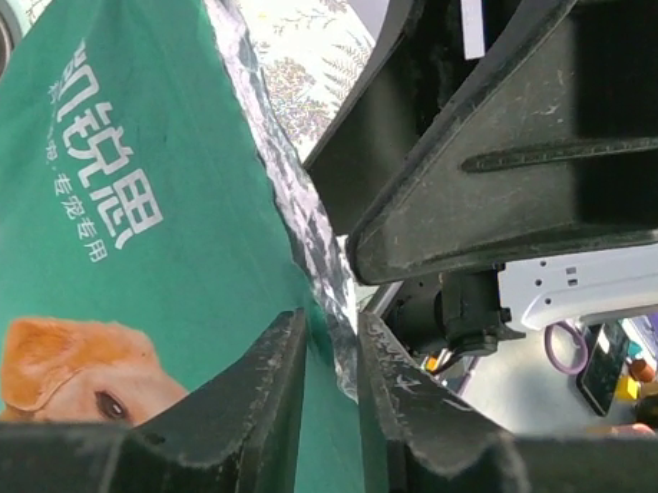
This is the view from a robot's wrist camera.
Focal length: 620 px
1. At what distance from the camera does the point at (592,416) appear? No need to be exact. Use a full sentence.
Judging by eye, the point at (592,416) is 88 centimeters from the camera.
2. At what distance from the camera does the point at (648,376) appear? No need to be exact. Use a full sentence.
Judging by eye, the point at (648,376) is 99 centimeters from the camera.
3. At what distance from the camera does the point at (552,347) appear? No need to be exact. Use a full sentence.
Judging by eye, the point at (552,347) is 85 centimeters from the camera.
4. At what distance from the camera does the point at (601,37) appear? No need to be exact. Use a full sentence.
Judging by eye, the point at (601,37) is 15 centimeters from the camera.
